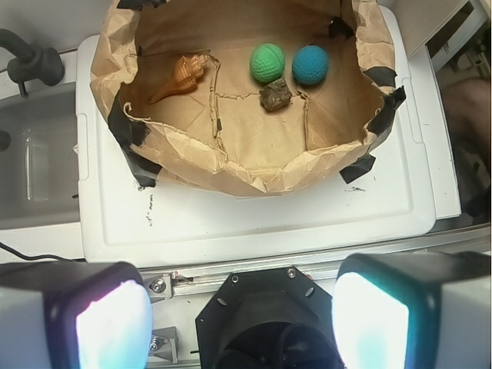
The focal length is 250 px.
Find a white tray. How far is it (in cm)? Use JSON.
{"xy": [254, 223], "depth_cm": 29.9}
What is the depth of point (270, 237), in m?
0.297
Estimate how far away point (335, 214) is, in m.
0.298
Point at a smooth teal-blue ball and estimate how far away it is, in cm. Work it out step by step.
Location: (311, 64)
Opposite edges: (310, 45), (310, 85)
Size in the image = 85 - 45 = 40 px
Actual size ≈ 4.4 cm
Distance = focal length · actual size / size in the image = 250 · 4.4 / 40 = 27.5 cm
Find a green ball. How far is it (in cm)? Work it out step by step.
Location: (267, 62)
Opposite edges: (267, 43), (267, 83)
Size in the image = 83 - 43 = 40 px
Actual size ≈ 4.4 cm
Distance = focal length · actual size / size in the image = 250 · 4.4 / 40 = 27.5 cm
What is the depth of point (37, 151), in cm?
34.2
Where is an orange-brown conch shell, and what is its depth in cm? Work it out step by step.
Location: (182, 75)
Opposite edges: (171, 74), (192, 91)
Size in the image = √((192 - 171)² + (91 - 74)²) = 27 px
Actual size ≈ 3.0 cm
Distance = focal length · actual size / size in the image = 250 · 3.0 / 27 = 27.8 cm
